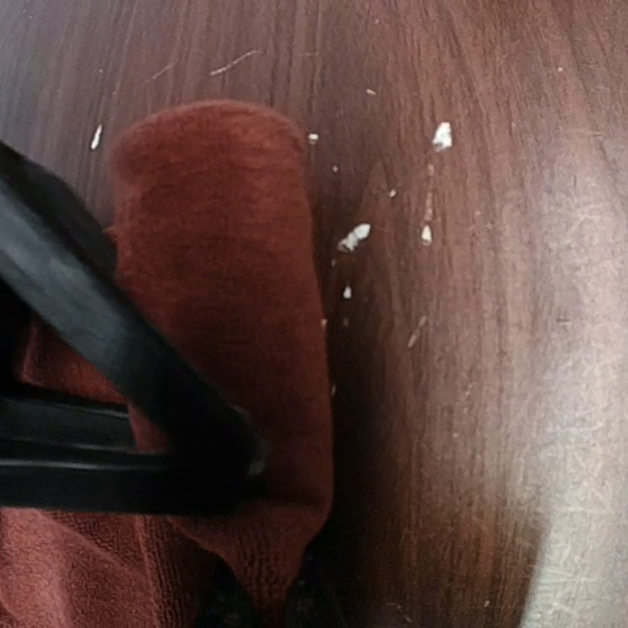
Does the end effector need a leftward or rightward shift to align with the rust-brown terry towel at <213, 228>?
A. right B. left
B. left
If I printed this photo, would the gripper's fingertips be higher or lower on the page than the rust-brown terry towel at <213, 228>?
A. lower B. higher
A. lower
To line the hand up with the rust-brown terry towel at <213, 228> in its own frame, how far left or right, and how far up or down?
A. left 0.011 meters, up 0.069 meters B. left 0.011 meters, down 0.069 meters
A. left 0.011 meters, up 0.069 meters
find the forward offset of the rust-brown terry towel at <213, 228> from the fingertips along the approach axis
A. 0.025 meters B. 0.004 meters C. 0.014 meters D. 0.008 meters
A. 0.025 meters
